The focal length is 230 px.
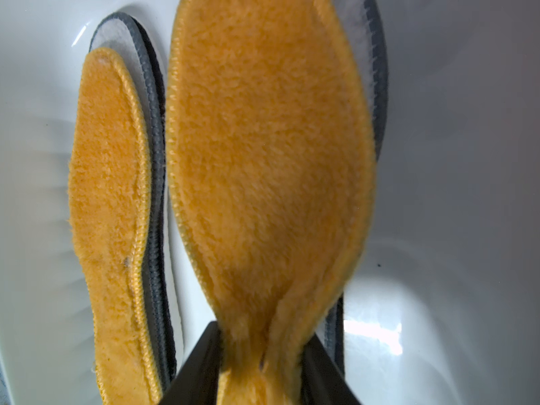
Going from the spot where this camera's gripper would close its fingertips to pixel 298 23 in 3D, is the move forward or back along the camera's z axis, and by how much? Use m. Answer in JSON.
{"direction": "back", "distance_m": 0.017}

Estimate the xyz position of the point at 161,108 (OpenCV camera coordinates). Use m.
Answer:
(-0.060, -0.048, 0.120)

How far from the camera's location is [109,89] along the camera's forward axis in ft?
0.394

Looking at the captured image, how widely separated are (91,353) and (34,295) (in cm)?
6.3

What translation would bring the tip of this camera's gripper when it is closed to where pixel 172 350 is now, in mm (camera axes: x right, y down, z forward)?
(-59, 40, 51)

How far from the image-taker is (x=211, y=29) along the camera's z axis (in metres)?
0.087

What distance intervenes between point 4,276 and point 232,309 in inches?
6.23

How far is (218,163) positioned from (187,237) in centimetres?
3.1

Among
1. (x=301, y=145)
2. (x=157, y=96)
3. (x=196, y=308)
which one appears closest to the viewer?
(x=301, y=145)

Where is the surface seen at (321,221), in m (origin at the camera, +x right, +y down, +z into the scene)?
(0.017, 0.006, 0.078)

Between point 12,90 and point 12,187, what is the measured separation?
5.6 centimetres

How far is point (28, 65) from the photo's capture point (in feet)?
0.442

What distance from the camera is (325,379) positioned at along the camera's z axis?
6.7 centimetres

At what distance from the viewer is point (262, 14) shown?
81mm

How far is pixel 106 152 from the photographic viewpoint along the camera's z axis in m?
0.128

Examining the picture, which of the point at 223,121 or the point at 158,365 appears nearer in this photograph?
the point at 223,121

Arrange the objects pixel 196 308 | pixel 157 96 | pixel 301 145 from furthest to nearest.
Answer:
pixel 196 308
pixel 157 96
pixel 301 145

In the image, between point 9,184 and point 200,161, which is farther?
point 9,184

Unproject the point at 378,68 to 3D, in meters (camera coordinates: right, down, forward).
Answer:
(0.036, -0.041, 0.078)

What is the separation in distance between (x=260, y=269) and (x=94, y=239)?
12.2 cm

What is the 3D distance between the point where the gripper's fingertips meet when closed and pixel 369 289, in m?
0.059

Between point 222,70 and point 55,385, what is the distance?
22.3 centimetres

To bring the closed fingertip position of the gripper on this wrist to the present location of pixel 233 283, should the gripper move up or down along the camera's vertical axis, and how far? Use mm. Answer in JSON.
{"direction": "up", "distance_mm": 23}

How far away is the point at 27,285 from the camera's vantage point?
0.452ft

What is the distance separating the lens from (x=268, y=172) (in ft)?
0.273

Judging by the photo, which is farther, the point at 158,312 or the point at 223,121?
the point at 158,312

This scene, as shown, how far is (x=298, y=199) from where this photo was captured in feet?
0.264
